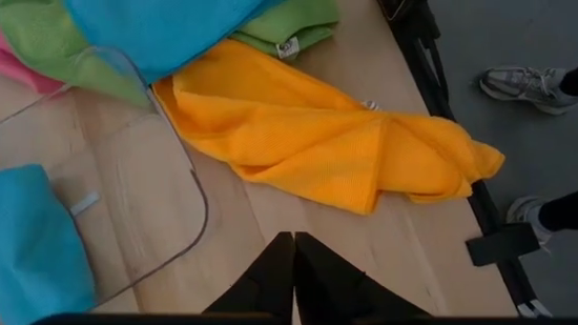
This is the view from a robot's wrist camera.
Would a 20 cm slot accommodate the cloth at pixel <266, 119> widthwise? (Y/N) Y
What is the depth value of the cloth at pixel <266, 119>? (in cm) Depth: 31.5 cm.
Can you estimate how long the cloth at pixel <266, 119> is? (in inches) Best guess, 11.5 in.
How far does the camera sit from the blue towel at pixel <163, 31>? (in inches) The camera is 12.4 in from the blue towel at pixel <163, 31>.
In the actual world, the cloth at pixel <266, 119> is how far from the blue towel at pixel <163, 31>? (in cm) I'd say 12.7 cm.
